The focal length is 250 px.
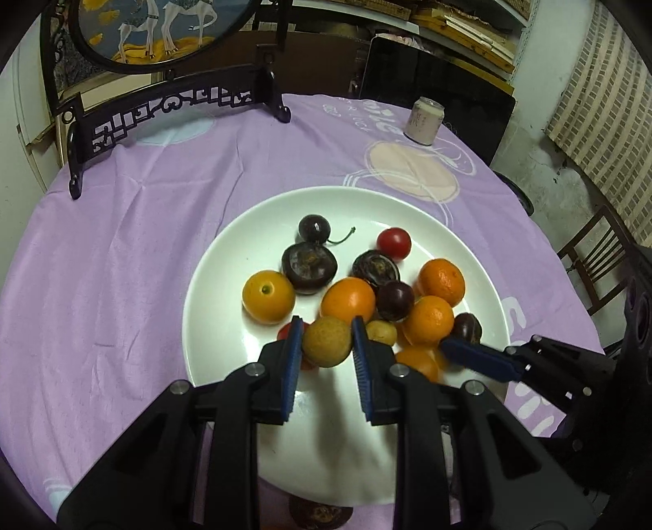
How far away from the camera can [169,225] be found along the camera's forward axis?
0.702 feet

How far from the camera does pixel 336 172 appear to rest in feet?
1.021

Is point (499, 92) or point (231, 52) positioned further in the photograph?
point (499, 92)

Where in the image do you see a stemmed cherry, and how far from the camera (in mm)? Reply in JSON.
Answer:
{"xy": [313, 228], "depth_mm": 200}

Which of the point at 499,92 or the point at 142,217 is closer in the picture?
the point at 142,217

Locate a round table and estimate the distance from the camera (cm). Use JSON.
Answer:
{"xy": [134, 252], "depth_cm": 18.4}

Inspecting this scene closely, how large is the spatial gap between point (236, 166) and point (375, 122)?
32.4 centimetres

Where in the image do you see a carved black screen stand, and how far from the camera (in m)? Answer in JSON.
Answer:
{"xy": [171, 108], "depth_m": 0.298}

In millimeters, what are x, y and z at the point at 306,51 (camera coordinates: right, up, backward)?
(-80, 858, -774)

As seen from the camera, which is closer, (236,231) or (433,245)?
(236,231)

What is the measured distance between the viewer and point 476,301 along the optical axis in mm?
204

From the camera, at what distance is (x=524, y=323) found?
21.9cm

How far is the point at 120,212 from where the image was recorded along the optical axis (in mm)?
202

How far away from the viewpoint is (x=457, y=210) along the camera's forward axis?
315mm

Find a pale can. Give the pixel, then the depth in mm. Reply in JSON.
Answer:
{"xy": [423, 121], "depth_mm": 403}

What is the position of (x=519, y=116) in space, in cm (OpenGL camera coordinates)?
(121.3, 89.0, -101.9)

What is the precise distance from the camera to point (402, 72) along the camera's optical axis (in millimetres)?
857

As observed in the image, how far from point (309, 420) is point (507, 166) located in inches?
69.39

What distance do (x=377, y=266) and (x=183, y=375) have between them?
16.1 cm

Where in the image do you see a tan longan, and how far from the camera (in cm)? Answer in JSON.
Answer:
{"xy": [327, 341], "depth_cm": 11.4}

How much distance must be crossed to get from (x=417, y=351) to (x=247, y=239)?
151mm

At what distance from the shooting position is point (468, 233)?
290mm
